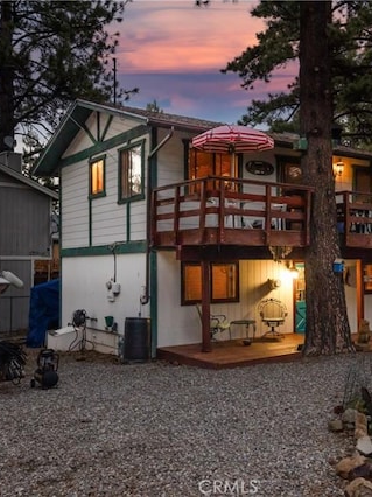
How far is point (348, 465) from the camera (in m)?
4.891
